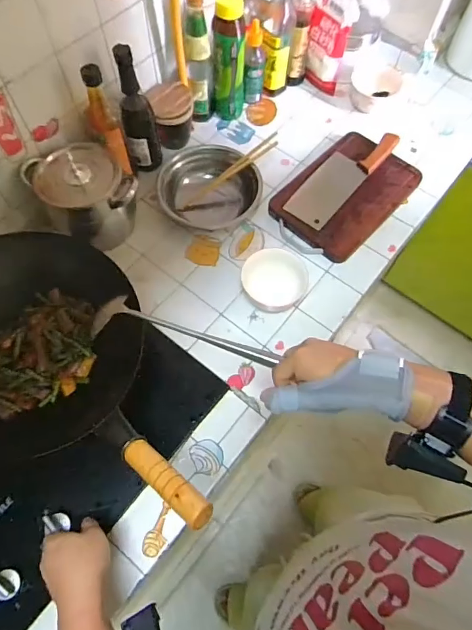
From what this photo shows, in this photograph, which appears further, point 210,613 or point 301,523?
point 301,523

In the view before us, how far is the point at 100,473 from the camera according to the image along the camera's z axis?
26.44 inches

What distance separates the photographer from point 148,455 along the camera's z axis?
49.2 cm

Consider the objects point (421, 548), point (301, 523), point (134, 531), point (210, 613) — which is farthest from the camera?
point (301, 523)

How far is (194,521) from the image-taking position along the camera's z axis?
1.430ft

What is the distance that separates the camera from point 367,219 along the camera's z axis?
0.817 metres

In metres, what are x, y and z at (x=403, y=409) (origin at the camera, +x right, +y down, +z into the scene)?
(0.168, 0.095, 0.428)

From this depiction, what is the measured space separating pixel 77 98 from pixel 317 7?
0.555 m

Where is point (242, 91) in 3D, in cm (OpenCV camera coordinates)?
(1.5, -49.7, 94.3)

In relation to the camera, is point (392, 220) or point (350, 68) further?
point (350, 68)

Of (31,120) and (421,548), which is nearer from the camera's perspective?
(421,548)

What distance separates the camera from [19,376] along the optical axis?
61.1cm

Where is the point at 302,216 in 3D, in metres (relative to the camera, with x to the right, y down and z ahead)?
(0.129, -0.193, 0.828)

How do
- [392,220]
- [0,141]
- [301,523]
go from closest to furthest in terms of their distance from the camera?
[0,141], [392,220], [301,523]

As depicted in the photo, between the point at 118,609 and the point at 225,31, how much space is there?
3.229 feet

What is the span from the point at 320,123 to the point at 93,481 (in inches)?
34.00

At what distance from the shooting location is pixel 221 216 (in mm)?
870

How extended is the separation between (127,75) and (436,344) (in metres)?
1.347

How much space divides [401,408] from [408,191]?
0.566m

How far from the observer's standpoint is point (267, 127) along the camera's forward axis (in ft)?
3.154

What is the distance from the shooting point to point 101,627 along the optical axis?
0.446 m

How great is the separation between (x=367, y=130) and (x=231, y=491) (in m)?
1.088

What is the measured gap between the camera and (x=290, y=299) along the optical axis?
74.9cm
